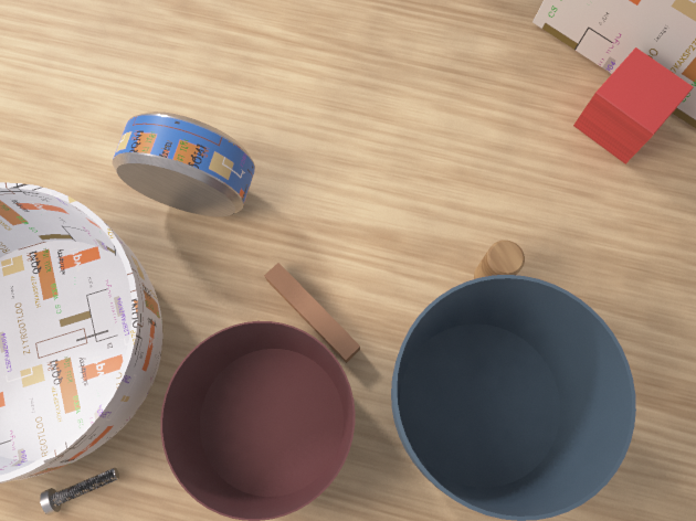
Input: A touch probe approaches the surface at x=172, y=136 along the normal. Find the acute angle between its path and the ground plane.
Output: 86 degrees
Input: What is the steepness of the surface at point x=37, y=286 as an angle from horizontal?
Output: 0 degrees
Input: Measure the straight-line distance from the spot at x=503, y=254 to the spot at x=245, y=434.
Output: 8 inches
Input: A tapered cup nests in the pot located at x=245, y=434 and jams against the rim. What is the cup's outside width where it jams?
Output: 4 inches
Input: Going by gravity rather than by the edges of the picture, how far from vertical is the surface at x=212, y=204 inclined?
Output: 0 degrees
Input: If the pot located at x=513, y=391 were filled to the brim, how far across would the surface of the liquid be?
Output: 5 inches
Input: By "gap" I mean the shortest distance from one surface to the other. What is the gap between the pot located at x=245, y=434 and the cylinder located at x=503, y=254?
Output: 4 inches
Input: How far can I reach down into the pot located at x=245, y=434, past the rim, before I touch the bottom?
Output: 2 inches
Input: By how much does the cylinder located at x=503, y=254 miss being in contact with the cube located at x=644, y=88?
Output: 5 inches
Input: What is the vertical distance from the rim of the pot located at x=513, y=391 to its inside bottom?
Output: 4 inches
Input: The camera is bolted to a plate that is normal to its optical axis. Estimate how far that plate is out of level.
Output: 16 degrees
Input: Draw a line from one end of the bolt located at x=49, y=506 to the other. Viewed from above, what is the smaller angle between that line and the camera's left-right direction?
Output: 23 degrees
